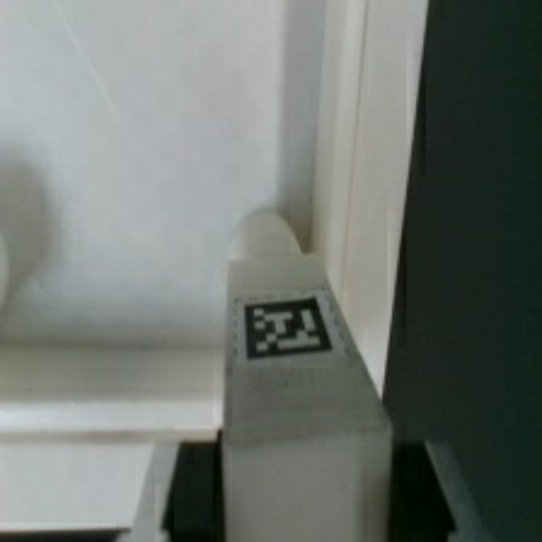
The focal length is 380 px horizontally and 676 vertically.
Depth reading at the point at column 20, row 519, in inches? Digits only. 5.2
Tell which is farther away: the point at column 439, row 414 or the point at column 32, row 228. point at column 439, row 414
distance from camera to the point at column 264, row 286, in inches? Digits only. 3.9
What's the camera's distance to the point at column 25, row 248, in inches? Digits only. 5.6
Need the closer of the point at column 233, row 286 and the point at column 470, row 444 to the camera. point at column 233, row 286
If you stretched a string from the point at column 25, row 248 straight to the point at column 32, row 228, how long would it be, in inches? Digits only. 0.2
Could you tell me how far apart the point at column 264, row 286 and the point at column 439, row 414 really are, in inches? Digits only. 5.1
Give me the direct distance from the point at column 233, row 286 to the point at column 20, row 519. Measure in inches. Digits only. 3.8
